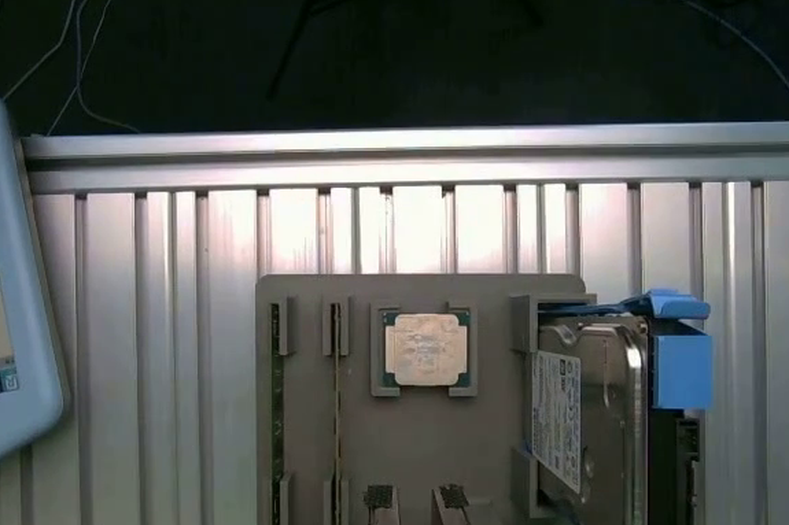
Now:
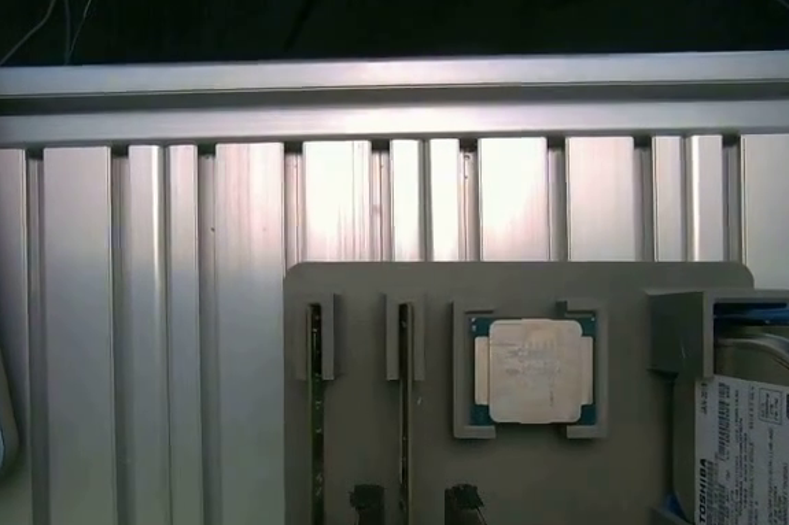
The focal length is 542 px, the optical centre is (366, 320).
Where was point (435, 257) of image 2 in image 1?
[362, 270]
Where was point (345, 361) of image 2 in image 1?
[297, 342]
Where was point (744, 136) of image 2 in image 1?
[581, 184]
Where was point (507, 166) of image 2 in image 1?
[413, 205]
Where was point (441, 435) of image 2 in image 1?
[362, 393]
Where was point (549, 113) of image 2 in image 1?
[443, 168]
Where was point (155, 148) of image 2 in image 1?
[166, 194]
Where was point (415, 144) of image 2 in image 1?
[348, 190]
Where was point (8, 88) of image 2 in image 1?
[63, 151]
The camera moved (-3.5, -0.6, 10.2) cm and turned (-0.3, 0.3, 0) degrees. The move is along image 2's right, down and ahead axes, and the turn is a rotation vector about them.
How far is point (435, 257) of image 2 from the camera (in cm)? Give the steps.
Same point in image 1: (362, 270)
Lens distortion: small
Without the rotation = (362, 270) rotated by (0.3, -0.3, 0) degrees = (359, 267)
Shift in x = 359 - 435 = -76 px
Pixels from centre = 359 - 366 = -7 px
Depth = (focal length × move right - pixels from centre × move ahead) / shift = (542 × (-3.5) - (-7) × 10.2) / (-76) = (-1897 - (-71.4)) / (-76) = -1825.6 / (-76) = 24.0 cm
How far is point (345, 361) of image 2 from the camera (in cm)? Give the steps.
Same point in image 1: (297, 342)
Lens distortion: small
Without the rotation = (297, 342) rotated by (0.3, -0.3, 0) degrees = (294, 339)
Shift in x = 294 - 345 = -51 px
Pixels from centre = 294 - 366 = -72 px
Depth = (focal length × move right - pixels from centre × move ahead) / shift = (542 × (-3.5) - (-72) × 10.2) / (-51) = (-1897 - (-734.4)) / (-51) = -1162.6 / (-51) = 22.8 cm
